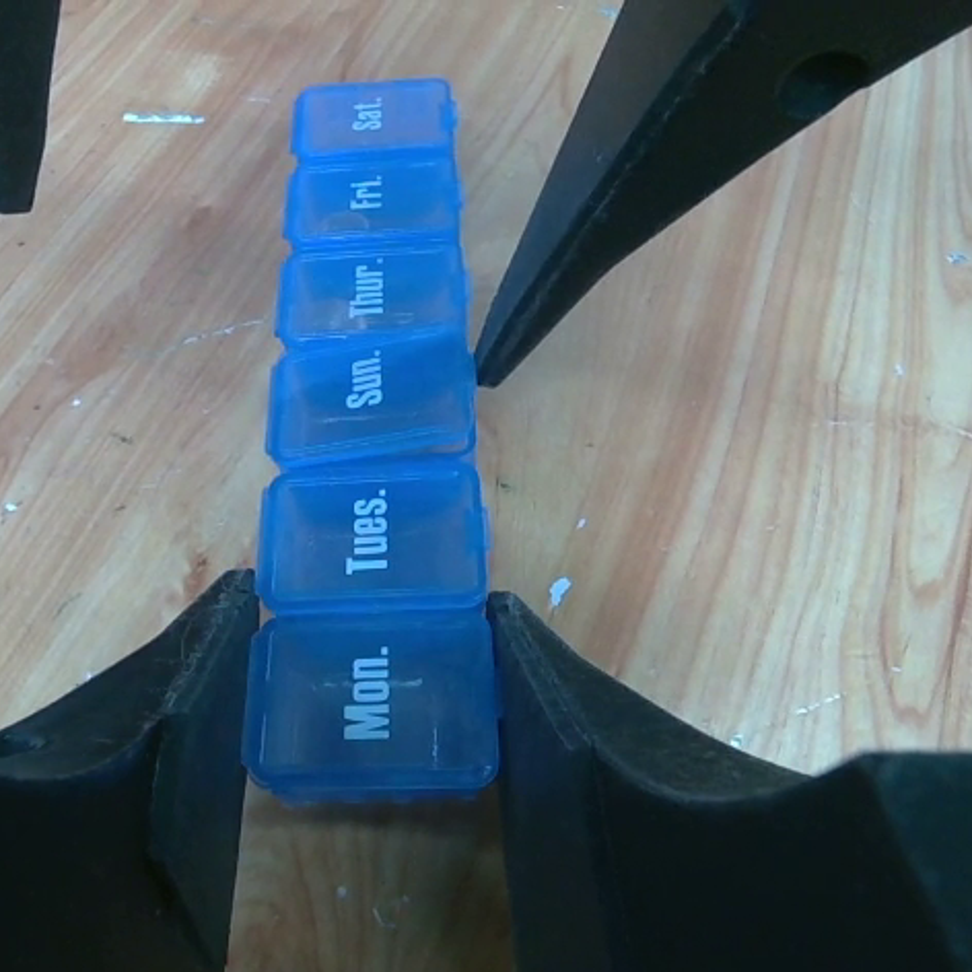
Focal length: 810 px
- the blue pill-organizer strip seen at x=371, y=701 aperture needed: 3.9 centimetres
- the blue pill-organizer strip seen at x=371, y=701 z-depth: 12.4 centimetres
